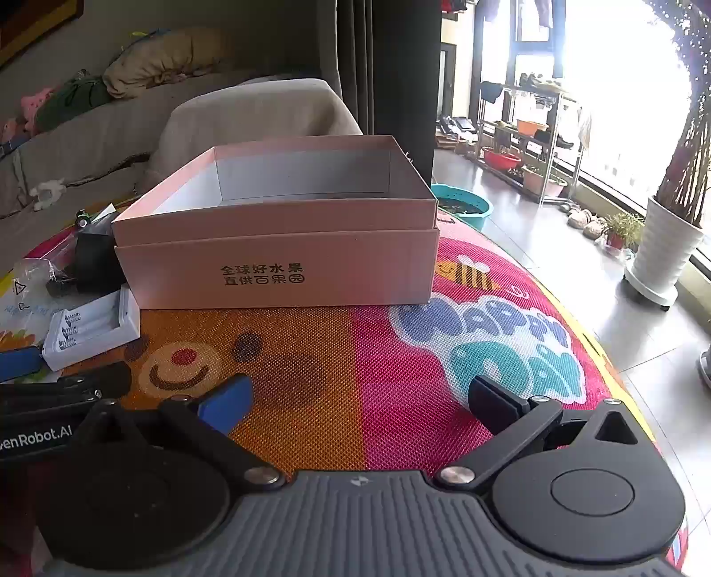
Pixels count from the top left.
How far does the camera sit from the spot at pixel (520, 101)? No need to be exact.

2.19 m

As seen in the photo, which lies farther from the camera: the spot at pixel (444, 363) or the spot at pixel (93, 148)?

the spot at pixel (93, 148)

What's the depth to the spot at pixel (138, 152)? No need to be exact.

0.86 m

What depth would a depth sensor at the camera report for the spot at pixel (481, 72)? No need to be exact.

2.75 m

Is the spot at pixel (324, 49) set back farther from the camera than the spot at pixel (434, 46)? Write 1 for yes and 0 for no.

0

